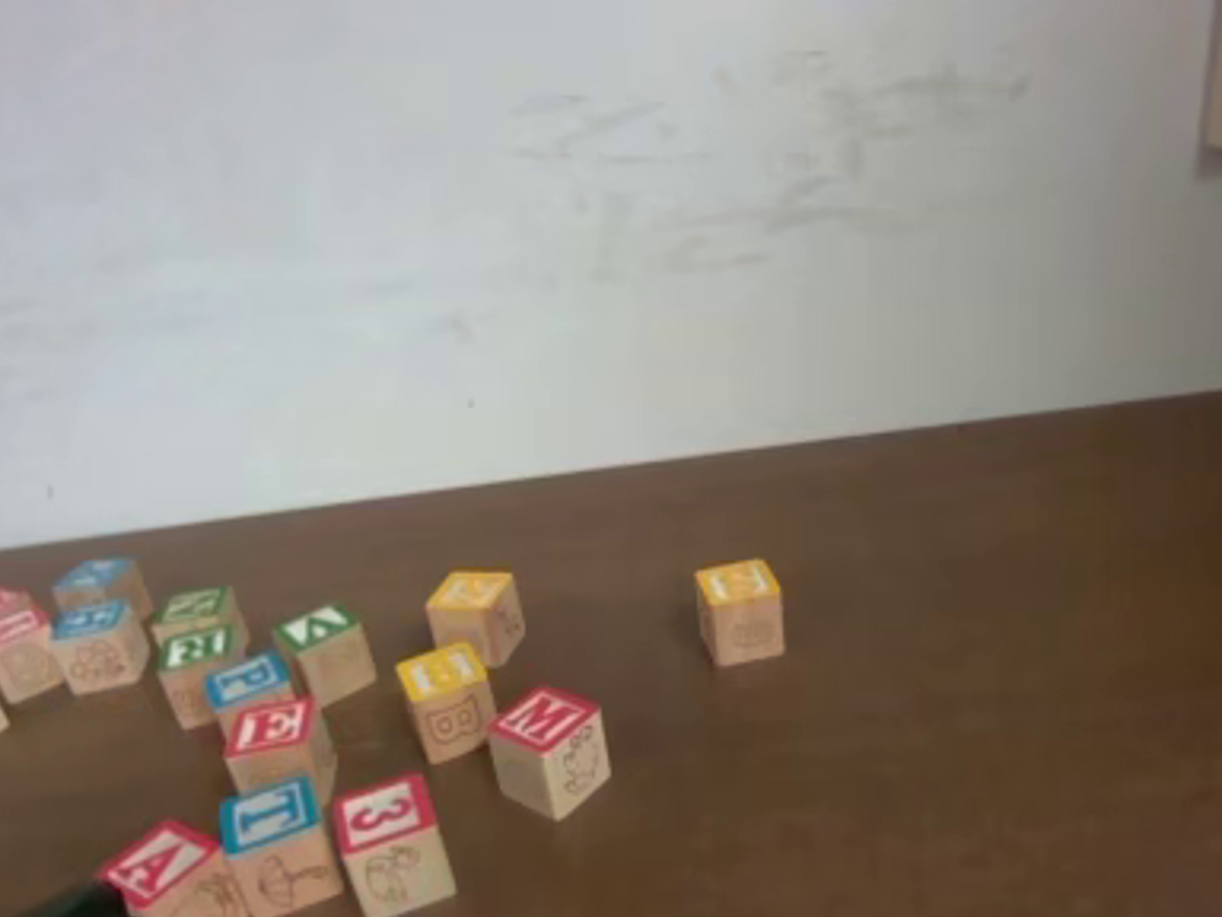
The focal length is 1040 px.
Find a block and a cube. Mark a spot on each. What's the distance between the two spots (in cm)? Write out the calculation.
Block: pixel (386, 829), depth ≈ 32.7 cm
Cube: pixel (281, 854), depth ≈ 32.8 cm
Offset across the image ≈ 3.5 cm
Depth offset = 32.8 - 32.7 = 0.1 cm
Straight-line distance = √(offset across the image² + depth offset²) = √(3.5² + 0.1²) = 3.5 cm
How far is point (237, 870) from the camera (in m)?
0.326
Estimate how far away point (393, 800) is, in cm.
33.7
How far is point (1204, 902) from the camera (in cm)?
30.0
